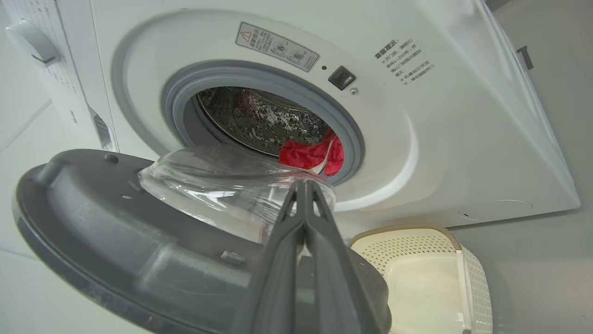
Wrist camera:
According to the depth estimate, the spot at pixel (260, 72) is 8.4 in from the camera.
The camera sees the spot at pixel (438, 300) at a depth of 17.4 in.
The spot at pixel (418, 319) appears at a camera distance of 18.2 in.
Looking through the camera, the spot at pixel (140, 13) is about 7.7 in away.
